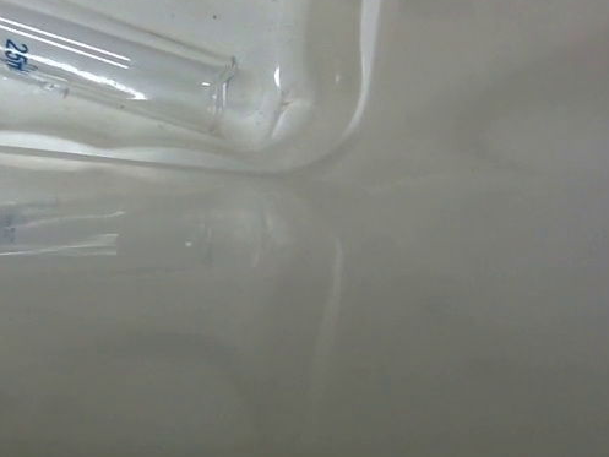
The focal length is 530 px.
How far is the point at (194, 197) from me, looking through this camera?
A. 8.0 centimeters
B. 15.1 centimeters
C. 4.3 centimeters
B
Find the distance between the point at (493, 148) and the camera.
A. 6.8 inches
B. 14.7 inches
A
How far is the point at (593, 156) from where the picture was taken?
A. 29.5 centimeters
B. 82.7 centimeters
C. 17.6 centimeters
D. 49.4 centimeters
C
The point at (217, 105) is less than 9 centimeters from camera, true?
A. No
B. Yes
A
